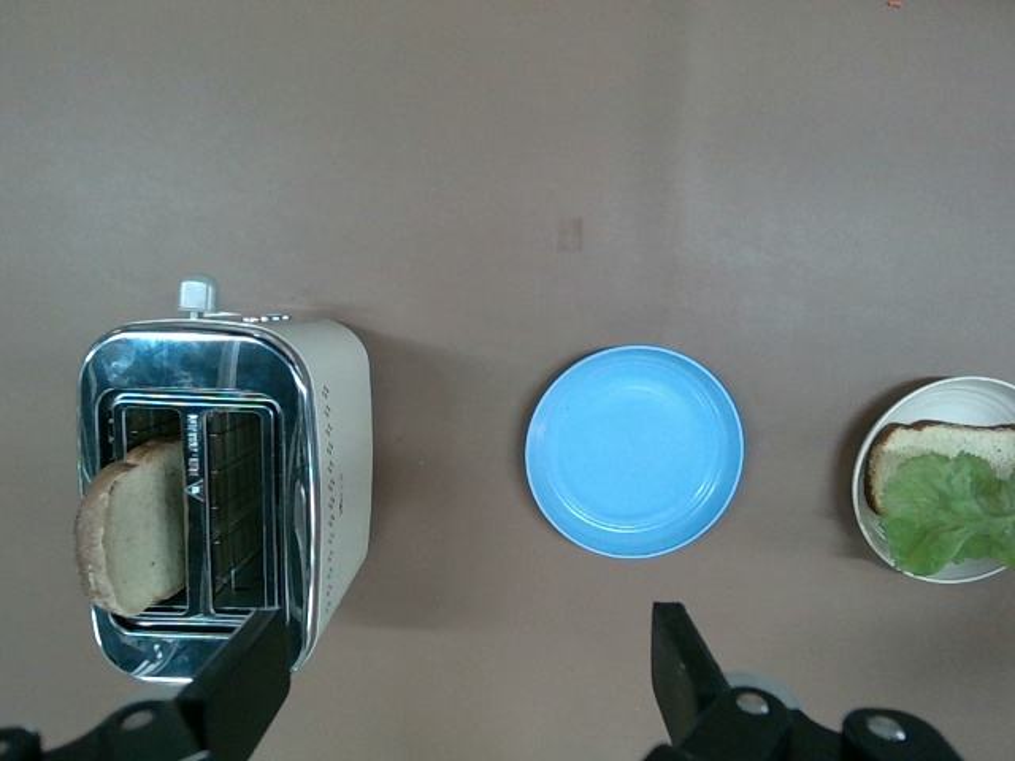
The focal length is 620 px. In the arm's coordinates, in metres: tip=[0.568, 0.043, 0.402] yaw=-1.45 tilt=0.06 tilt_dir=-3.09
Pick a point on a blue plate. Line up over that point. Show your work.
Blue plate: at (636, 432)
Going straight down, the gripper lands at: (503, 387)
Gap right in the image ~ 0.123 m
Gap up in the image ~ -0.043 m
Image right, in the arm's axes = (cos(yaw), sin(yaw)) = (cos(-1.45), sin(-1.45)) = (0.121, -0.993)
Image up, in the arm's axes = (-sin(yaw), cos(yaw)) = (0.993, 0.121)
Move = gap right * image right + gap up * image up = 0.123 * (0.121, -0.993) + (-0.043) * (0.993, 0.121) = (-0.028, -0.127) m
Target = tip + move = (0.568, 0.043) + (-0.028, -0.127) = (0.540, -0.084) m
Length of the move = sqrt((-0.028)**2 + (-0.127)**2) = 0.130 m
Lined up already (within 0.02 m)? 0.130 >= 0.02, so no
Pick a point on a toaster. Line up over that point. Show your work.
Toaster: at (262, 395)
Going straight down, the gripper lands at: (503, 387)
Gap right in the image ~ -0.148 m
Gap up in the image ~ 0.027 m
Image right, in the arm's axes = (cos(yaw), sin(yaw)) = (cos(-1.45), sin(-1.45)) = (0.121, -0.993)
Image up, in the arm's axes = (-sin(yaw), cos(yaw)) = (0.993, 0.121)
Move = gap right * image right + gap up * image up = -0.148 * (0.121, -0.993) + 0.027 * (0.993, 0.121) = (0.009, 0.150) m
Target = tip + move = (0.568, 0.043) + (0.009, 0.150) = (0.577, 0.193) m
Length of the move = sqrt(0.009**2 + 0.150**2) = 0.150 m
Lined up already (within 0.02 m)? 0.150 >= 0.02, so no
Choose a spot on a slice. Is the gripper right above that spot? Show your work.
Slice: at (129, 530)
Going straight down, the gripper lands at: (503, 387)
Gap right in the image ~ -0.227 m
Gap up in the image ~ -0.051 m
Image right, in the arm's axes = (cos(yaw), sin(yaw)) = (cos(-1.45), sin(-1.45)) = (0.121, -0.993)
Image up, in the arm's axes = (-sin(yaw), cos(yaw)) = (0.993, 0.121)
Move = gap right * image right + gap up * image up = -0.227 * (0.121, -0.993) + (-0.051) * (0.993, 0.121) = (-0.078, 0.219) m
Target = tip + move = (0.568, 0.043) + (-0.078, 0.219) = (0.490, 0.262) m
Length of the move = sqrt((-0.078)**2 + 0.219**2) = 0.232 m
Lined up (within 0.02 m)? 0.232 >= 0.02, so no
